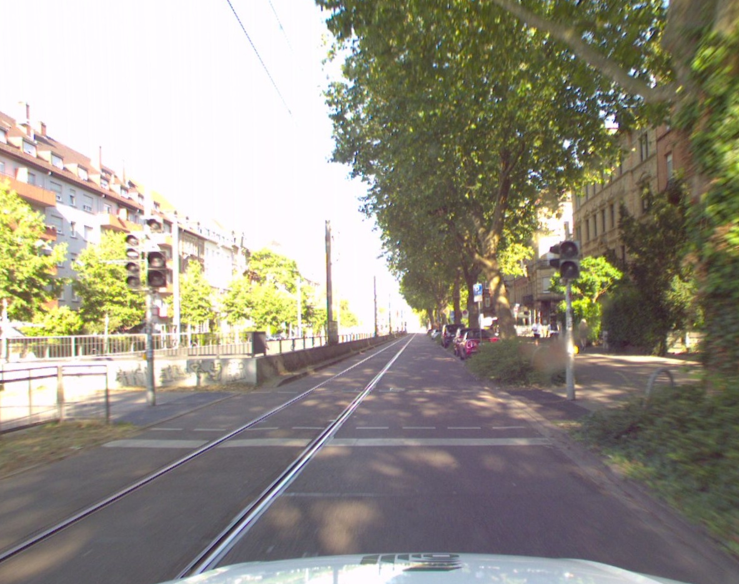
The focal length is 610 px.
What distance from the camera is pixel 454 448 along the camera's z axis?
6.88 m

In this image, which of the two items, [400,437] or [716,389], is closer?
[716,389]

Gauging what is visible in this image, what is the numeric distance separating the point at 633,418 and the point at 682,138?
10.3ft

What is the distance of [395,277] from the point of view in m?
73.8

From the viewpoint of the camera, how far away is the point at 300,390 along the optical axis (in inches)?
579

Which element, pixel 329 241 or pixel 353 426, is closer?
pixel 353 426

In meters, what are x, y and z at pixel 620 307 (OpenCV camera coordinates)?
(11.04, 0.69, 25.87)

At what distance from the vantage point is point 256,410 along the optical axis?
1081 cm

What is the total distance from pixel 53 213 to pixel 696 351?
56667 millimetres

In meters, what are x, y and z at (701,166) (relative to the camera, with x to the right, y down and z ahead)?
(3.59, -1.33, 6.41)

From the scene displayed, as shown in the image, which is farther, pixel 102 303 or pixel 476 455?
pixel 102 303

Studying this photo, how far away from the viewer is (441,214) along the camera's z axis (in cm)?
2264

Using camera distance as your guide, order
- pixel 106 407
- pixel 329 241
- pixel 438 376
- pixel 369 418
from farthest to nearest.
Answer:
pixel 329 241, pixel 438 376, pixel 106 407, pixel 369 418

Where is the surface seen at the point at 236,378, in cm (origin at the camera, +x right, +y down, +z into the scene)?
(-353, 234, 1644)

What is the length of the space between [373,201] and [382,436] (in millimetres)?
31010

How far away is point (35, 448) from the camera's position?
284 inches

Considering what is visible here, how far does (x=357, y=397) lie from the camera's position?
12646 millimetres

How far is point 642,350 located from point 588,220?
30669 millimetres

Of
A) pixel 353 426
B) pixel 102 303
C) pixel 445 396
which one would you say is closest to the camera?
pixel 353 426

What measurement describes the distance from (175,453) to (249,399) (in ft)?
19.1

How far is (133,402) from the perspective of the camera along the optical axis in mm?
11925

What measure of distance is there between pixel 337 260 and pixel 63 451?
24173 mm

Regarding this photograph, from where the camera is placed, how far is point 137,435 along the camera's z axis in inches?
322
